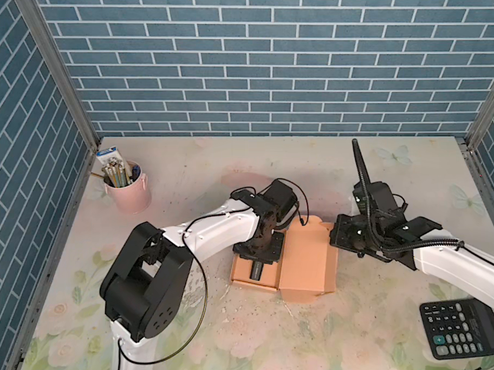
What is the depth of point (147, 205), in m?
1.078
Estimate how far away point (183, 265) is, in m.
0.500
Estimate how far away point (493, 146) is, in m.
1.179
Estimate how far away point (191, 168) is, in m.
1.173
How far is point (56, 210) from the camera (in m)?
1.068
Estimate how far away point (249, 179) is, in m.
1.146
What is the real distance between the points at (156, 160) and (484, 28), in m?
0.947
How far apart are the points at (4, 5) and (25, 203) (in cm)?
43.9
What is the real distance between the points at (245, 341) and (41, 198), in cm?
61.2
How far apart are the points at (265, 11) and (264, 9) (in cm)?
0.6
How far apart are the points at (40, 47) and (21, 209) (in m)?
0.401
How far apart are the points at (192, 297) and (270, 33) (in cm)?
66.5
